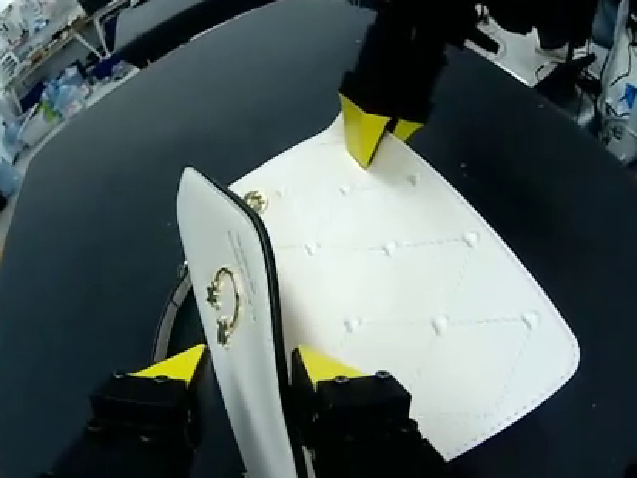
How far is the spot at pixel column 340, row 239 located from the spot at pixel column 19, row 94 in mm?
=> 4666 mm
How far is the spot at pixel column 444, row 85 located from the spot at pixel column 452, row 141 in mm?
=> 84 mm
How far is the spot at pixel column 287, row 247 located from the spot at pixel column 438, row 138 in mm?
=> 164 mm
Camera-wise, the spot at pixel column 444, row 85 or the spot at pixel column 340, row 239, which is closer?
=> the spot at pixel column 340, row 239
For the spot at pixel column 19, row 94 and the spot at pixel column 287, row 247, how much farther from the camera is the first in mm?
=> 2286 mm
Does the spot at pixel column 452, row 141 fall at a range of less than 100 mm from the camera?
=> no
